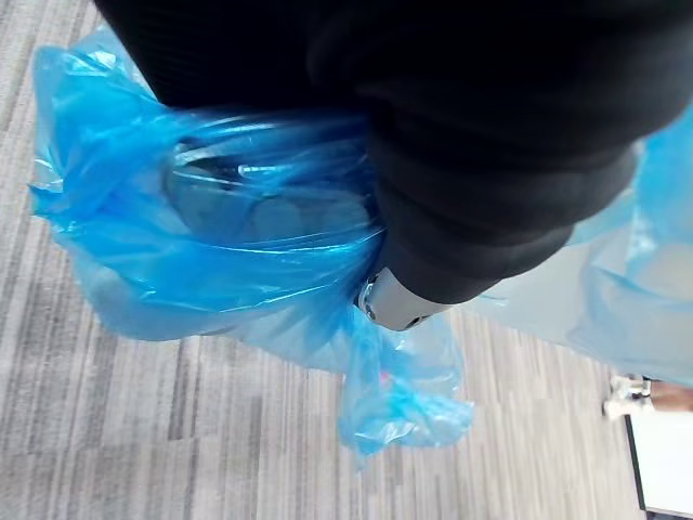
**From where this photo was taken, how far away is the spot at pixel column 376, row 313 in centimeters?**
9.8 centimetres

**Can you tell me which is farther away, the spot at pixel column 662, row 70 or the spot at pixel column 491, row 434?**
the spot at pixel column 491, row 434

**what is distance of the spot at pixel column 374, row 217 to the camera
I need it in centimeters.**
8.8 centimetres

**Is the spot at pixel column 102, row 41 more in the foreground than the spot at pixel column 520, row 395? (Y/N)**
Y

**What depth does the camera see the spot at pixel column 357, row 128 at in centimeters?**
7.2 centimetres

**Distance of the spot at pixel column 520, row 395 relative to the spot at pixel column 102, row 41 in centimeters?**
165.2 centimetres

